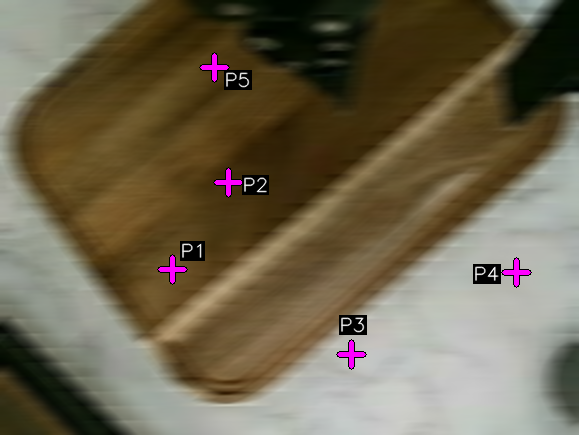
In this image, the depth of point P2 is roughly 45 cm.
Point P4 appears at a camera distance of 44 cm.
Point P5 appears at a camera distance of 47 cm.
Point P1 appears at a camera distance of 45 cm.
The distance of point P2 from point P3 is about 17 cm.
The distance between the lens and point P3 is 44 cm.
